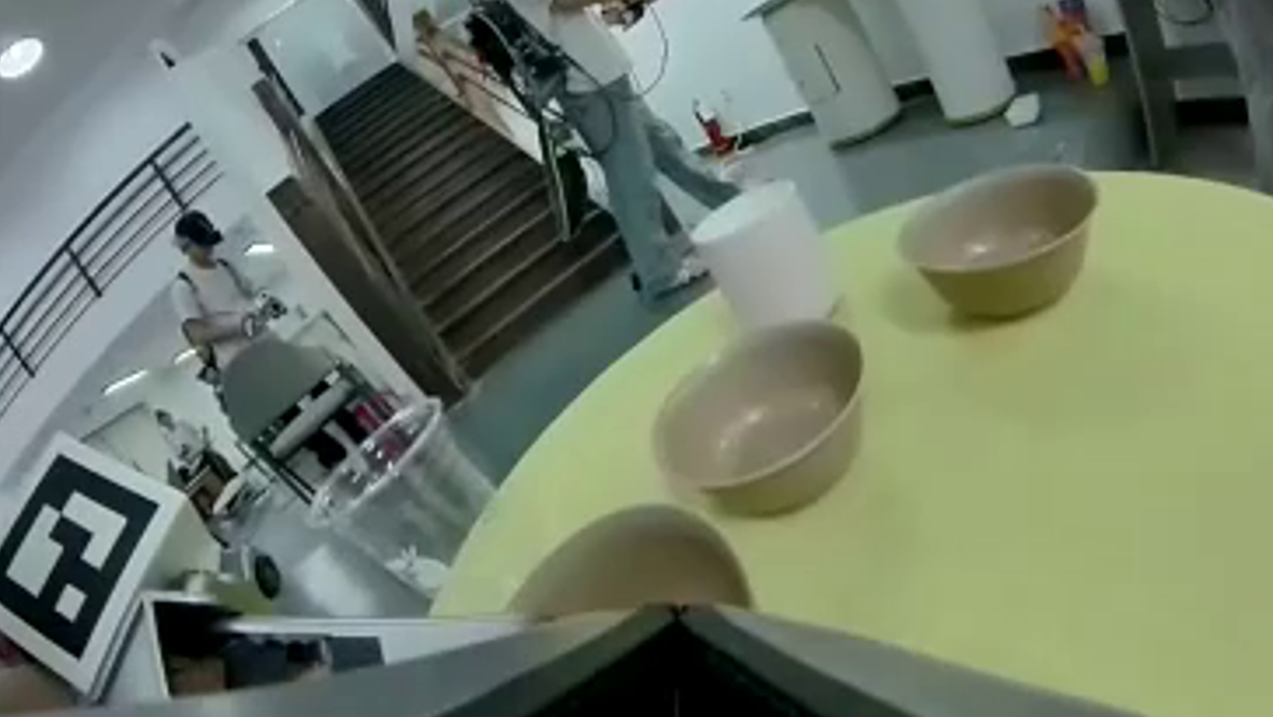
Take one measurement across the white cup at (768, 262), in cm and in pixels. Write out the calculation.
Actual span ≈ 7.9 cm
Edges: (717, 289), (820, 237)
Apparent span = sqrt((820 - 717)^2 + (289 - 237)^2) = 115 px
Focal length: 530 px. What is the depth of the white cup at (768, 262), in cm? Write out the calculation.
Depth = focal length * actual span / apparent span = 530 * 7.9 / 115 = 36.4 cm
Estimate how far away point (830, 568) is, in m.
0.210
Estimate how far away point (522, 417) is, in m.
1.822
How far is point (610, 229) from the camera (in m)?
2.813
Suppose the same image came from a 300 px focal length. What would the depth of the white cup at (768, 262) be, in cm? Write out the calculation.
Depth = focal length * actual span / apparent span = 300 * 7.9 / 115 = 20.6 cm
